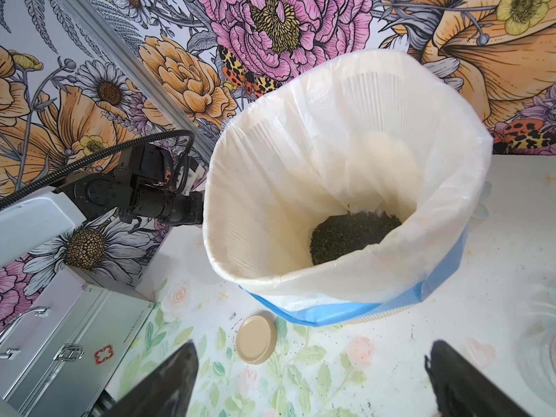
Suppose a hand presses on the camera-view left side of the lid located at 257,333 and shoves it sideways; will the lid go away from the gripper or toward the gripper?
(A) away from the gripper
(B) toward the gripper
B
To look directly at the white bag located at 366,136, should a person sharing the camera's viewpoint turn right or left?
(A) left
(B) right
B
